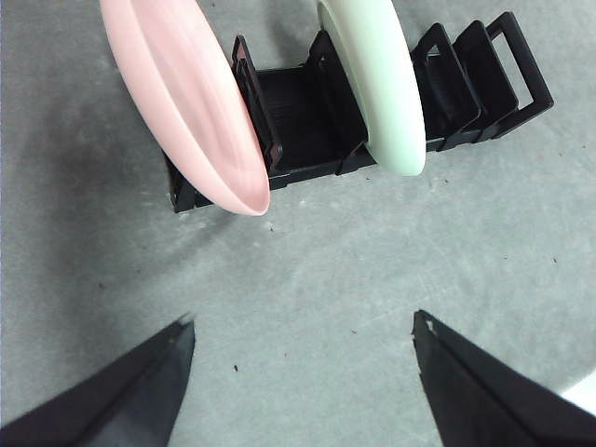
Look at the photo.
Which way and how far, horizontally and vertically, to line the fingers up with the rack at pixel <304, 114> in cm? left: 0.1 and up: 2.6
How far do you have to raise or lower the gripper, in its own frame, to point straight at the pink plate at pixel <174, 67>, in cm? up: 6.9
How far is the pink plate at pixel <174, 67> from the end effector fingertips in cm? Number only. 24.5
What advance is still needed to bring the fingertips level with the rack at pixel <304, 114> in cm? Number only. 33.1
